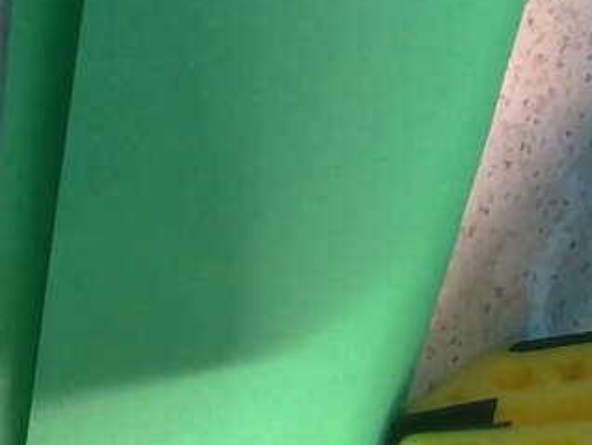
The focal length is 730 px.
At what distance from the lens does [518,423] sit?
155 mm

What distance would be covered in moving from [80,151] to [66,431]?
0.129ft

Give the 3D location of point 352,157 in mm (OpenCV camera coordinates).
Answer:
(9, -10, 119)

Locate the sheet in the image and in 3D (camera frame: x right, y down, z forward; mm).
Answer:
(272,151), at (-4, -10, 106)

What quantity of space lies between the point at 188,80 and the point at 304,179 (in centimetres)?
2.8

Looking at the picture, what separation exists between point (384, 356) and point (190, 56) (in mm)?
79

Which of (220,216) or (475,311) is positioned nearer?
(220,216)

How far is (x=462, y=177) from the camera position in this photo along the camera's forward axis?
0.473 feet

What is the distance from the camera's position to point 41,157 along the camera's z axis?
0.080 metres

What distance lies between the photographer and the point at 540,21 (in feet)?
0.478

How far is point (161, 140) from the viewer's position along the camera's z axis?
9.1 cm

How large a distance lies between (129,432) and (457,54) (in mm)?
82

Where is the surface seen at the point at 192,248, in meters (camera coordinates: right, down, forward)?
(-0.015, 0.004, 0.101)

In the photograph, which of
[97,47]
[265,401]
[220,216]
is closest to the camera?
[97,47]

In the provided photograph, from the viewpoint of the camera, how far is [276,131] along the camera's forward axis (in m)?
0.105

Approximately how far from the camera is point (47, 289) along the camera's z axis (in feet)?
0.284

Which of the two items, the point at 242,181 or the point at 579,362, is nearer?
the point at 242,181

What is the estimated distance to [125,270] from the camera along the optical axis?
0.094 meters
